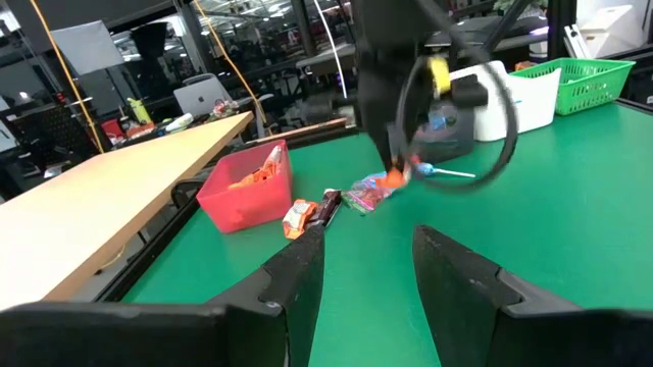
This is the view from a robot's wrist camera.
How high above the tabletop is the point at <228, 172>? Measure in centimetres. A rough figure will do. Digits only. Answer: 3
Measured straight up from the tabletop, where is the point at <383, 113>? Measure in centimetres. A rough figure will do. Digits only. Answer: 14
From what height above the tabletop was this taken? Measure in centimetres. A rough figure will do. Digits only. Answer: 22
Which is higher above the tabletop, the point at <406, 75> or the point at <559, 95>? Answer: point at <406, 75>
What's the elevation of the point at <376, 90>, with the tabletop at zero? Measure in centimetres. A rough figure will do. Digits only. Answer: 16
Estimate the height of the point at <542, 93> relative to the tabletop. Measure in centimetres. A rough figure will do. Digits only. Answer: 6
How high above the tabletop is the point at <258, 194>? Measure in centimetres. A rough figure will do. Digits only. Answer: 4
